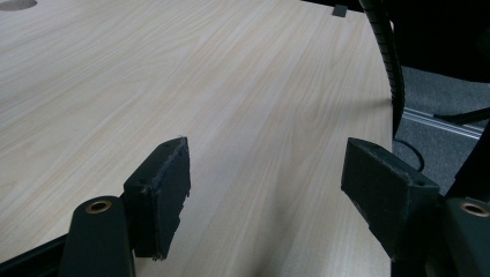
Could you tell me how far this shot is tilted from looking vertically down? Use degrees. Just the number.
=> 43
